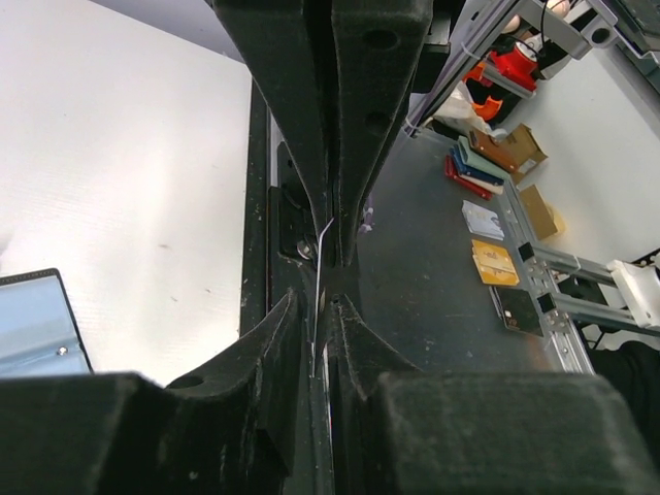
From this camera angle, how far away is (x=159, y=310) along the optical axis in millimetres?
392

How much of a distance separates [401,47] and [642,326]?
3.187 ft

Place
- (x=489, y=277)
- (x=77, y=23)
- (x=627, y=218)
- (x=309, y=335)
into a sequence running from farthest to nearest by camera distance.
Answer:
(x=627, y=218)
(x=489, y=277)
(x=77, y=23)
(x=309, y=335)

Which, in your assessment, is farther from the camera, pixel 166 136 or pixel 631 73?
pixel 631 73

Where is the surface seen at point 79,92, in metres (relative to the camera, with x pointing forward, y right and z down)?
(0.483, -0.306, -0.194)

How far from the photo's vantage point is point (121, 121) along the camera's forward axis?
49.1 cm

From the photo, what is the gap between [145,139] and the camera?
494mm

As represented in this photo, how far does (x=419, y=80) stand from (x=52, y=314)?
1.157 feet

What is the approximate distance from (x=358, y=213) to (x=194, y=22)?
2.082 ft

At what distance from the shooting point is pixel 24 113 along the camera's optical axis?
1.421ft

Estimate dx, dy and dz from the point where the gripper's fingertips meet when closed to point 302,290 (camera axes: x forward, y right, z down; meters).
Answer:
(0.341, -0.030, 0.027)

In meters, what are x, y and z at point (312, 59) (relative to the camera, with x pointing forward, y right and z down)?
(0.103, -0.005, -0.049)

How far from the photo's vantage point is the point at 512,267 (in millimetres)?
734

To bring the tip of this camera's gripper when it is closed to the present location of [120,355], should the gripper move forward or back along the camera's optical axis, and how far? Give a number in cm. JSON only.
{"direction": "forward", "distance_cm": 20.6}

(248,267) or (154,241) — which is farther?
(248,267)

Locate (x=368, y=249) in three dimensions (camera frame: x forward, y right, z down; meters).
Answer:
(0.582, 0.052, -0.005)

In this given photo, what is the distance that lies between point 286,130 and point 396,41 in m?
0.05

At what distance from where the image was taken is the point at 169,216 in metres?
0.45

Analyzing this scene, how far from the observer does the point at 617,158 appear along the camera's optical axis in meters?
2.21

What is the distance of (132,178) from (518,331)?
600 mm

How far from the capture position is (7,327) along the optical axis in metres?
0.32

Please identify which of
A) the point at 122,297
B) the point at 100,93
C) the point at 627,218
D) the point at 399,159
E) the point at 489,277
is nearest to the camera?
the point at 122,297

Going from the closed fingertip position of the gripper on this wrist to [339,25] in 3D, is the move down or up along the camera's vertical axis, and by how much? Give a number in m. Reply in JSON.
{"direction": "up", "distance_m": 0.070}

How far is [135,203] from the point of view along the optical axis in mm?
441

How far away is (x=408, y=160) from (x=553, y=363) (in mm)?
430

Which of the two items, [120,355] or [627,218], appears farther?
[627,218]

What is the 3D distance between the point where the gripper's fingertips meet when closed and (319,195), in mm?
40
